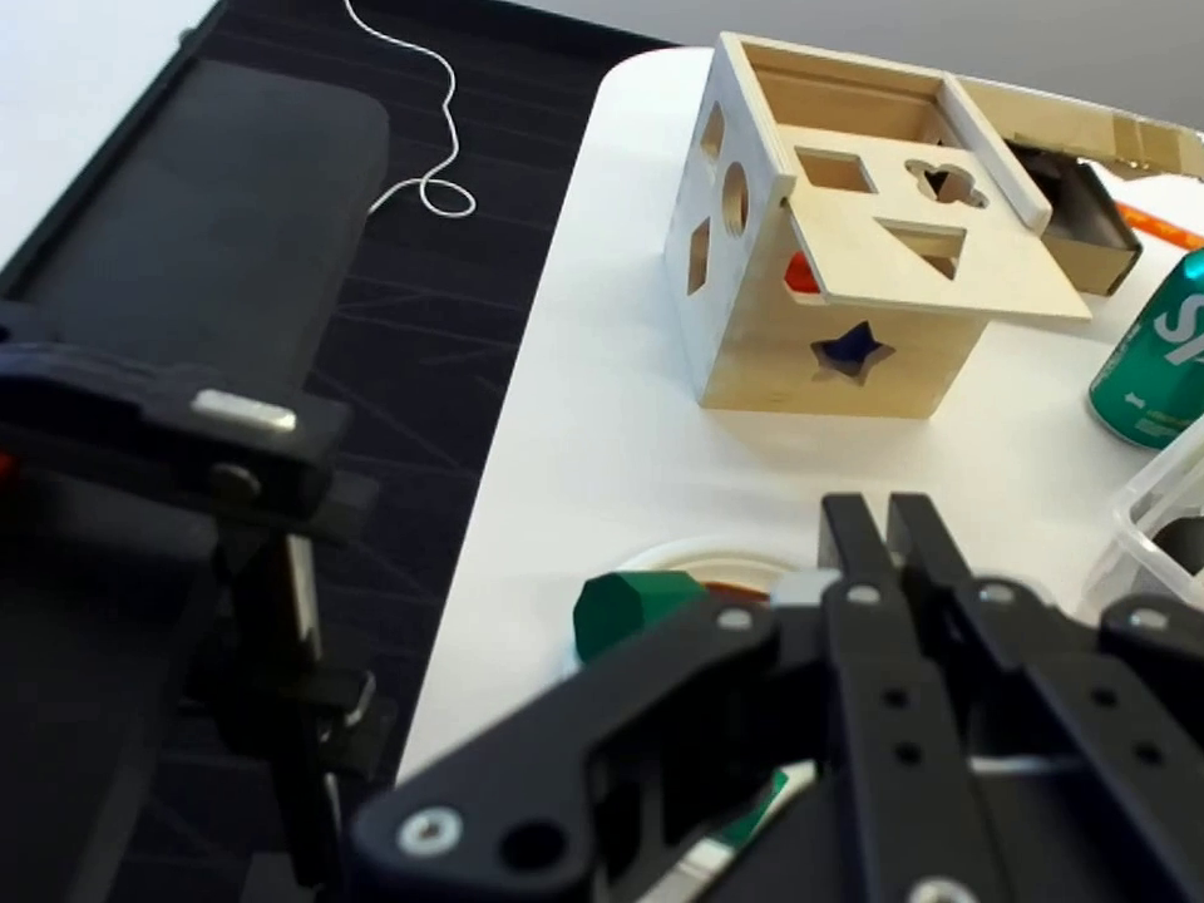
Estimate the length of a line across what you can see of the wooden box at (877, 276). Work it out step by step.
Real size: about 20.1 cm
Edge pixels: (854, 414), (912, 67)
Size in the image = sqrt((912 - 854)^2 + (414 - 67)^2) = 352 px
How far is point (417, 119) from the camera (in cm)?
217.5
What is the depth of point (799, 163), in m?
0.430
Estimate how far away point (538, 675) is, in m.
0.365
